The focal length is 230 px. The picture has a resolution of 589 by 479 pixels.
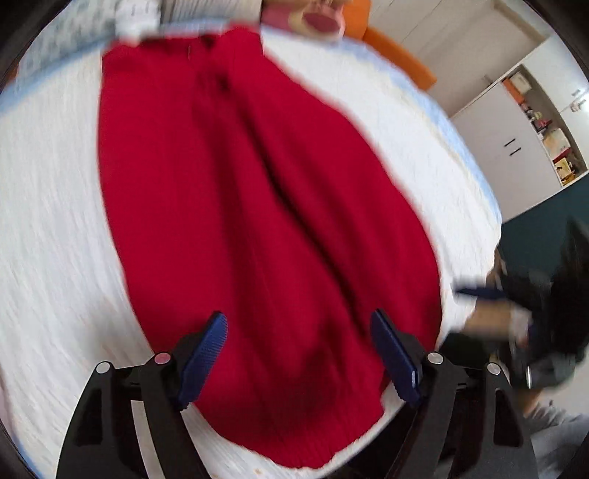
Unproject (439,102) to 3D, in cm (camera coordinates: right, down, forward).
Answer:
(142.1, -148.4, 153.8)

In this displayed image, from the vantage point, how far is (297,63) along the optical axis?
38.4 cm

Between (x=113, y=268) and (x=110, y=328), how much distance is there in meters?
0.053

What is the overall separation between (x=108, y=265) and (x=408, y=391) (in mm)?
231

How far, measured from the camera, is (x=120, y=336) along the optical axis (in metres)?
0.136

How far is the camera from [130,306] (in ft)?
0.488

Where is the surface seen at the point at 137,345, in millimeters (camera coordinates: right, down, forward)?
(-132, 77, 141)

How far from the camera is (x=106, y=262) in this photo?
0.149 m

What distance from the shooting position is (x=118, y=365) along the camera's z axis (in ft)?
0.413

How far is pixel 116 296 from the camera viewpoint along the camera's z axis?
0.146 m

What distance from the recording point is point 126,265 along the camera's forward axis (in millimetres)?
153

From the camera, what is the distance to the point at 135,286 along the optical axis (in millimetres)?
152

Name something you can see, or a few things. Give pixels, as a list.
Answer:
- white bedspread (48, 221)
- white cupboard (515, 147)
- red garment (258, 221)
